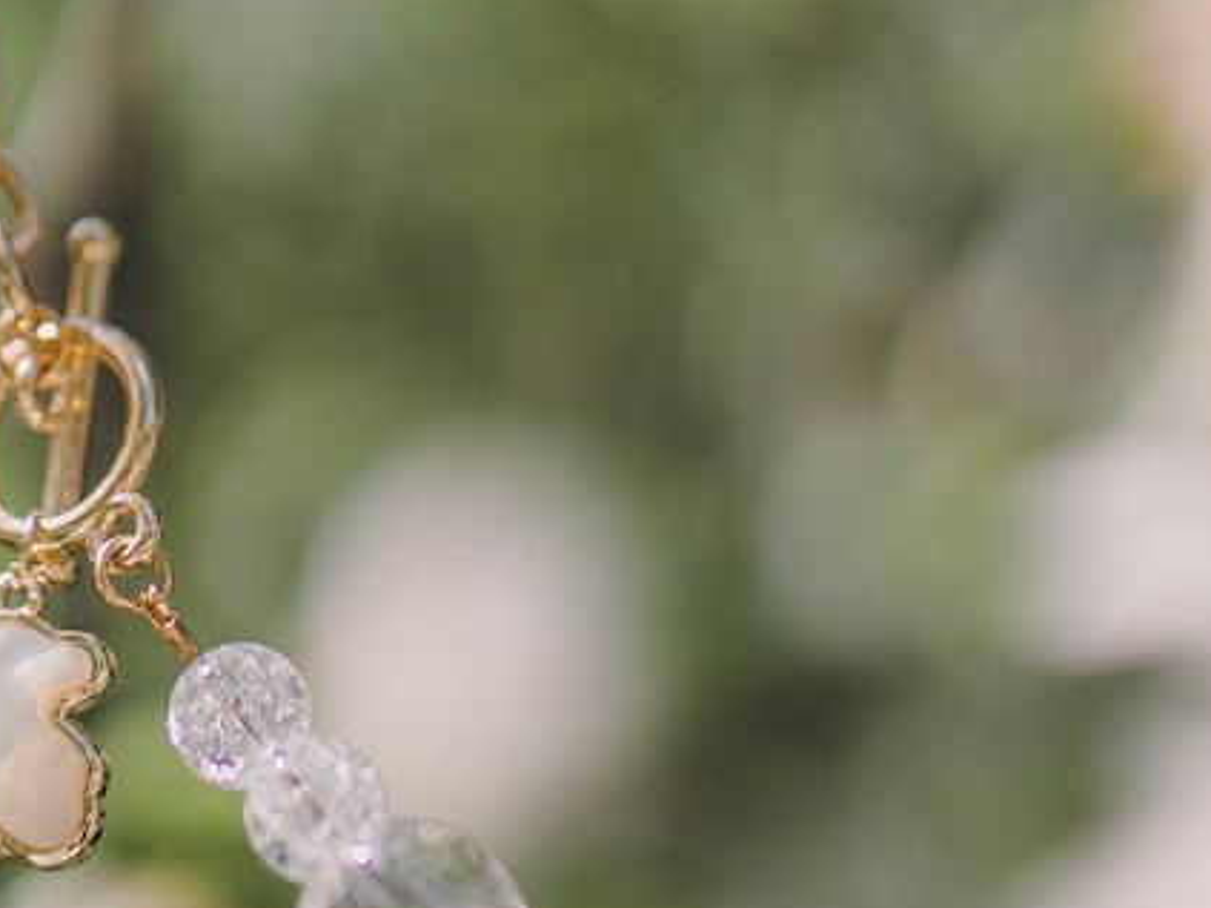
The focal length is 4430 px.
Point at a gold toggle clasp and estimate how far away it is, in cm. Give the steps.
Position in the image: (61, 411)
Edge pixels: (24, 557), (104, 224)
Span in the image = √((104 − 24)² + (557 − 224)²) = 342 px
Real span ≈ 1.7 cm
Distance = focal length × real span / span in the image = 4430 × 1.7 / 342 = 22.0 cm
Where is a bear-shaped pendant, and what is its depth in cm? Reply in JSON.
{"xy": [7, 743], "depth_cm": 20.9}
